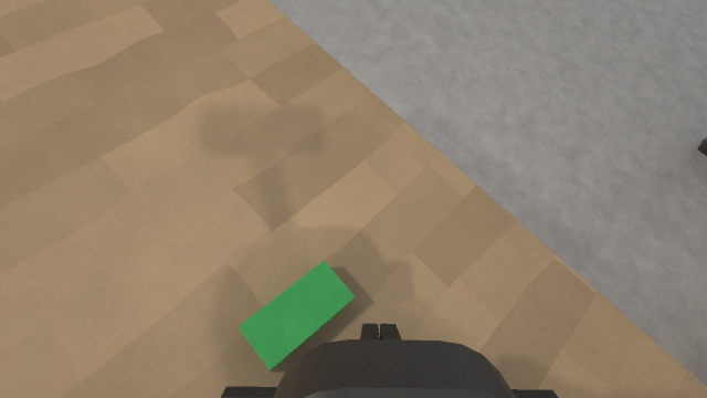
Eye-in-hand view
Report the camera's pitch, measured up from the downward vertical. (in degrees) 30
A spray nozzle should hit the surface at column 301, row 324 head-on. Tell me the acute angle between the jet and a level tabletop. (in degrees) 90
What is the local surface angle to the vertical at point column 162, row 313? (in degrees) 90
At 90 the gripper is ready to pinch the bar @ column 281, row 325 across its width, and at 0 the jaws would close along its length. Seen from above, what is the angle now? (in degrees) 42
